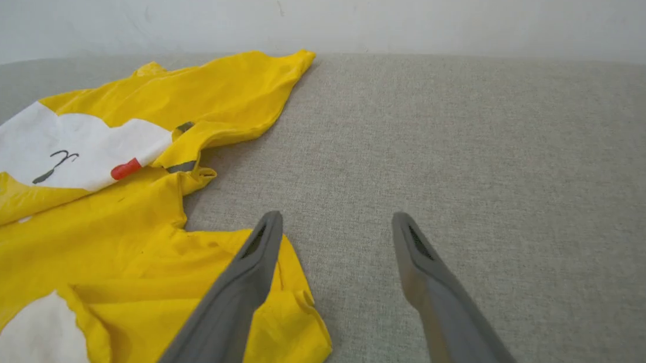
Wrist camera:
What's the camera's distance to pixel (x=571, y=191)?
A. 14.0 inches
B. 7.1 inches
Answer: B
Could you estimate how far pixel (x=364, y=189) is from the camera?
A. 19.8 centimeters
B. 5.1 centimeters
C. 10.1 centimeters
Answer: A
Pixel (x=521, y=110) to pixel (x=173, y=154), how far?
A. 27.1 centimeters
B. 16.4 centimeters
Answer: A
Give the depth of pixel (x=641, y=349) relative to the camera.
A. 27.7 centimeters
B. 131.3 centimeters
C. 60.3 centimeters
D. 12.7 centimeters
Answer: D
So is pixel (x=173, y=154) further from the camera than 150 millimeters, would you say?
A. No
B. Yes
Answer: B
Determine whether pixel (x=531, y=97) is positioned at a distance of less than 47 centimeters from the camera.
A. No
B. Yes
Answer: B
